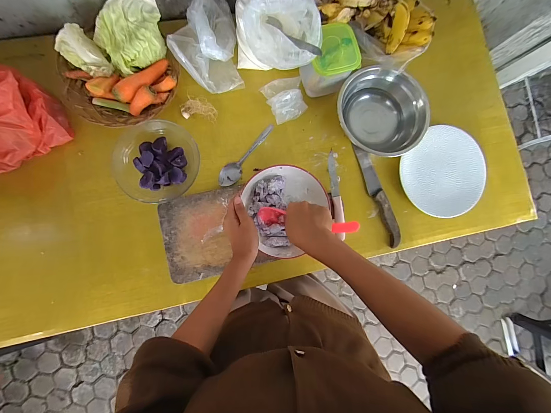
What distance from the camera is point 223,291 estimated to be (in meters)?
0.400

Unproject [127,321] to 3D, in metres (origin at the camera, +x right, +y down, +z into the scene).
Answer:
(-0.698, 0.541, 1.225)

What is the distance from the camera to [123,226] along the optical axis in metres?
0.530

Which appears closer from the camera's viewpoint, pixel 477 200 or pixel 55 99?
pixel 55 99

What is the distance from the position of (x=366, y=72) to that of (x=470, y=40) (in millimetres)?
381

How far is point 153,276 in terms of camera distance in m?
0.527

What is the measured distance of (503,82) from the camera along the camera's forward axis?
1.038m

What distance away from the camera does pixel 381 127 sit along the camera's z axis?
59.9 cm

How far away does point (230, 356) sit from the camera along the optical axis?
1.129 ft

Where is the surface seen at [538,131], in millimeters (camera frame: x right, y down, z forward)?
(1434, -411, 1467)

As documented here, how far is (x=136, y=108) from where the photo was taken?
508mm

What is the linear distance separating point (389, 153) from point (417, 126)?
0.086m

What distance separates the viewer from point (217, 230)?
528 mm

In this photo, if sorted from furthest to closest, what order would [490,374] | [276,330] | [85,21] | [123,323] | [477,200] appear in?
1. [123,323]
2. [477,200]
3. [85,21]
4. [276,330]
5. [490,374]

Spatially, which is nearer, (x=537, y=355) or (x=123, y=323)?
(x=123, y=323)

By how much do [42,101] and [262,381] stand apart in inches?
23.29

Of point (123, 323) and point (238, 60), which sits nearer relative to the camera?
point (238, 60)

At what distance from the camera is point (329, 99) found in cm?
59.8

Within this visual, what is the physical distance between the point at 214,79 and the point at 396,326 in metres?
0.557

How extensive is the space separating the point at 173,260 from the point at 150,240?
0.232ft

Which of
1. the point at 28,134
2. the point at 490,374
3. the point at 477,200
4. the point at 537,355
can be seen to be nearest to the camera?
the point at 490,374

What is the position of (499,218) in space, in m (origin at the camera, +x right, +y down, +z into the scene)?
(0.520, 0.027, 0.622)

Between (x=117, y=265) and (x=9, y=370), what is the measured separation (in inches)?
47.18
